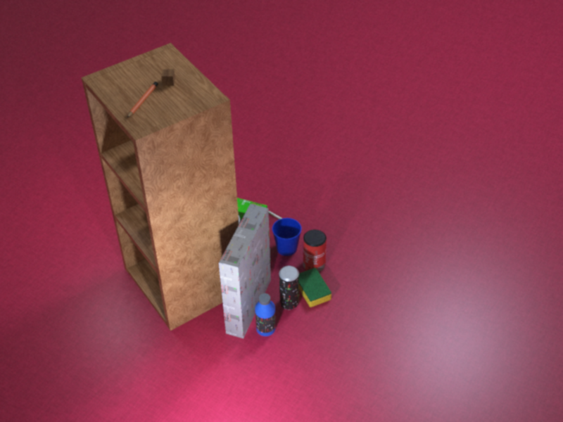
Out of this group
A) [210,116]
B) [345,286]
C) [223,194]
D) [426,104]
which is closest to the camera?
[210,116]

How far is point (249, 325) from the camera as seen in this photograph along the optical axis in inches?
91.53

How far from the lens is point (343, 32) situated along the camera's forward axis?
329.5 centimetres

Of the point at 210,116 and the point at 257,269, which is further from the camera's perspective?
the point at 257,269

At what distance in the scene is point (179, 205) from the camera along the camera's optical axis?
2.029m

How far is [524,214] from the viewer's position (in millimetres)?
2604

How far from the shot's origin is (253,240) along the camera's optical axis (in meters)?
2.161

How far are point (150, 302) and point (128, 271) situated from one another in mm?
130

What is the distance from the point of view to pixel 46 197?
105.70 inches

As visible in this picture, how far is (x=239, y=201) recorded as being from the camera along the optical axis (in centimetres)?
260.8

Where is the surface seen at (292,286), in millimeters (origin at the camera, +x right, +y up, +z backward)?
(29, -204, -2287)

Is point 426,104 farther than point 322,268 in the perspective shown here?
Yes

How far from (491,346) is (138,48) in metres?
1.767

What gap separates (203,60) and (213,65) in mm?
52

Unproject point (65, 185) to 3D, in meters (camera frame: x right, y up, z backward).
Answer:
(-0.693, 0.083, -2.721)

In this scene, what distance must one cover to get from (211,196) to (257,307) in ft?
1.151

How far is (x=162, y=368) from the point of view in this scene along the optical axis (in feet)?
7.330
